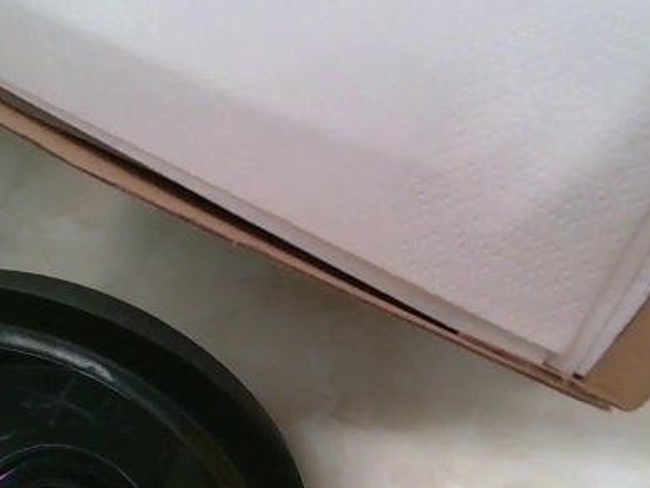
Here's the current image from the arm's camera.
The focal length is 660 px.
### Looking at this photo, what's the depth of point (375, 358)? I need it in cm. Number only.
13.8

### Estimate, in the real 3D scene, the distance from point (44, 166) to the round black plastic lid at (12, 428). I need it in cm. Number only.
8.7

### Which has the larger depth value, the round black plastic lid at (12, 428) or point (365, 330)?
point (365, 330)

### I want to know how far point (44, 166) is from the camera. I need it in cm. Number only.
15.9

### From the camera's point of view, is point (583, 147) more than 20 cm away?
nope

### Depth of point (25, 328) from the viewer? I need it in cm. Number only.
7.2

